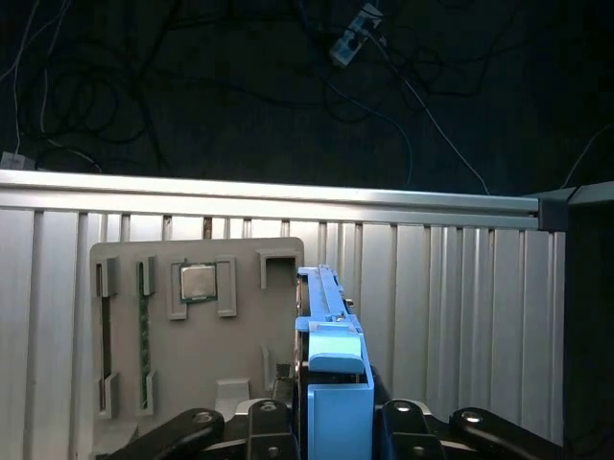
Q: distance between the grey tray at pixel (193, 384) and the disk at pixel (331, 375)? Round it. Spell it out.
Thirty centimetres.

I want to know how far point (529, 29) is from point (584, 295). Round it. Spell it out.
One hundred two centimetres.

Which is further off, the disk at pixel (331, 375) or point (529, 29)?
Point (529, 29).

Camera distance of the grey tray at pixel (193, 384)? Round it. Spell it out.
Thirty-seven centimetres.

Range to point (450, 443)? Round it. Spell it out.
Eleven centimetres.

Find which of point (16, 23) and point (584, 295) lies farther from the camera.
Point (584, 295).

What distance separates point (329, 157) from the camera? Round it. Spell it out.
One hundred twenty-six centimetres.

which of point (595, 267) and point (318, 121) does the camera see from farther away
Point (595, 267).

